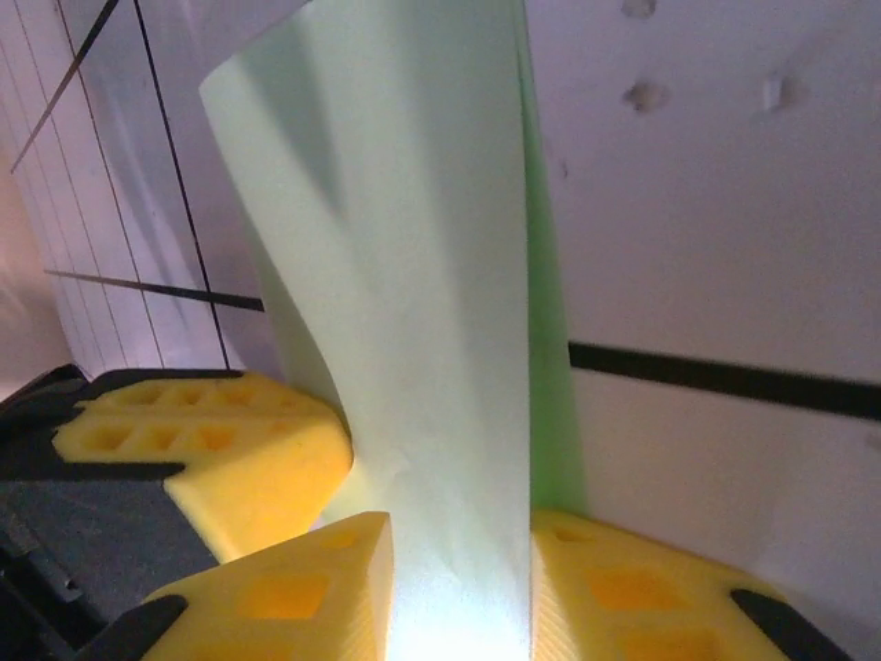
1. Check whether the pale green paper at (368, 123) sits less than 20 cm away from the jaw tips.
Yes
